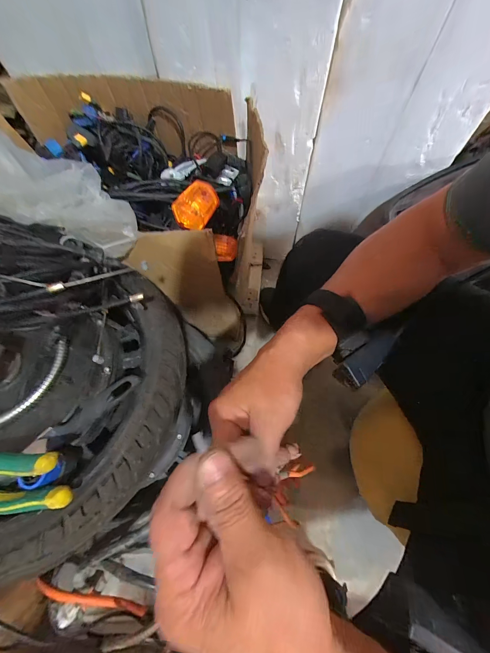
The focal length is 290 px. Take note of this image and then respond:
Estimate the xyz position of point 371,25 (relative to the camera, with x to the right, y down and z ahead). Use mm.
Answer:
(189, -450, 432)

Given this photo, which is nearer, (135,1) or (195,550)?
(195,550)

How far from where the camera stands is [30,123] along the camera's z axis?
574 millimetres

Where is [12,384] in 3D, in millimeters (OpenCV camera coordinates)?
(-251, 62, 311)

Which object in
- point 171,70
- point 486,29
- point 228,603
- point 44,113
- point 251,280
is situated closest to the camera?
point 228,603

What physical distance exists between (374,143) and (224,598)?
0.728 m

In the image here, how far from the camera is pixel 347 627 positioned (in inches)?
6.92

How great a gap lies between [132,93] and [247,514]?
2.207ft

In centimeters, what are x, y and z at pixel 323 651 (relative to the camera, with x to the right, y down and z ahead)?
(3.6, 14.9, 13.2)

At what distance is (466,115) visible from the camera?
50.7cm

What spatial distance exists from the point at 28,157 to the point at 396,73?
0.599 meters

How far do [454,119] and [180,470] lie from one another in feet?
2.309

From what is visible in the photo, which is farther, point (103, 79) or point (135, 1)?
point (103, 79)

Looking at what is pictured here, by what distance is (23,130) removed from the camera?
0.641 m

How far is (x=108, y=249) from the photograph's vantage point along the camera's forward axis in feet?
1.335

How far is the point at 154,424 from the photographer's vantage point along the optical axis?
308 millimetres

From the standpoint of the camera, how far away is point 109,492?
0.277 metres

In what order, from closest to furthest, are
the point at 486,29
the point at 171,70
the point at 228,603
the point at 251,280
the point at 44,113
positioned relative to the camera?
the point at 228,603 → the point at 486,29 → the point at 171,70 → the point at 44,113 → the point at 251,280

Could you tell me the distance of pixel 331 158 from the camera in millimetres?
626

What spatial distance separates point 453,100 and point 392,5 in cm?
17.9

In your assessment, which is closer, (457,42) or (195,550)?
(195,550)

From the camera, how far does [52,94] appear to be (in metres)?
0.525

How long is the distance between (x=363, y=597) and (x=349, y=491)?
19.5 cm
